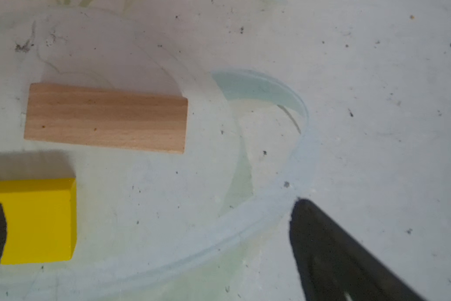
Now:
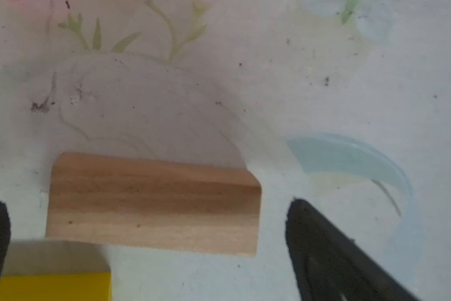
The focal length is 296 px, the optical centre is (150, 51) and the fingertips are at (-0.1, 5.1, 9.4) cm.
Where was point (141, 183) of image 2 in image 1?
[97, 97]
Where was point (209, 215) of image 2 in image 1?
[148, 121]
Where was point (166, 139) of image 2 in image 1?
[119, 73]
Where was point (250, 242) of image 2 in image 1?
[179, 141]
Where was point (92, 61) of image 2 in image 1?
[63, 13]
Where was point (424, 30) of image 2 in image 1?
out of view
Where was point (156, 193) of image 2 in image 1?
[108, 105]
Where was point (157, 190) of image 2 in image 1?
[109, 102]
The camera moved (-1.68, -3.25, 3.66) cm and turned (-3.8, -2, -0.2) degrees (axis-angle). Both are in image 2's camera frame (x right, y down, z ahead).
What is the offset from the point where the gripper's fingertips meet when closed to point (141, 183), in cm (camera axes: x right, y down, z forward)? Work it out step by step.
Match in image 1: (97, 97)
Lens distortion: small
With the camera's turn undone = (97, 97) rotated by (3.8, 2, 0.2) degrees = (108, 77)
Parallax in y = 77 - 183 = -106 px
Pixels from centre = 77 - 51 = 26 px
Depth = (focal length × move down - pixels from centre × move ahead) / parallax = (296 × (-3.25) - 26 × 3.66) / (-106) = (-962 - 95.16) / (-106) = -1057.16 / (-106) = 10.0 cm
Right of the camera ≈ -0.3 cm
Down from the camera ≈ 4.2 cm
Offset = (right, down, depth) - fingertips = (-0.3, 4.2, 10.0) - (-0.1, 5.1, 9.4) = (-0.2, -0.9, 0.6) cm
Between the fingers? maybe
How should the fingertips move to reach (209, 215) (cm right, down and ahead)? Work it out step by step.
Match in image 1: (148, 121)
Lens distortion: small
With the camera's turn undone = (148, 121) rotated by (3.8, 2, 0.2) degrees = (158, 101)
Parallax in y = 101 - 215 = -114 px
Pixels from centre = 101 - 51 = 50 px
Depth = (focal length × move down - pixels from centre × move ahead) / parallax = (296 × (-3.25) - 50 × 3.66) / (-114) = (-962 - 183) / (-114) = -1145 / (-114) = 10.0 cm
Right of the camera ≈ 2.0 cm
Down from the camera ≈ 5.2 cm
Offset = (right, down, depth) - fingertips = (2.0, 5.2, 10.0) - (-0.1, 5.1, 9.4) = (2.1, 0.1, 0.6) cm
Between the fingers? maybe
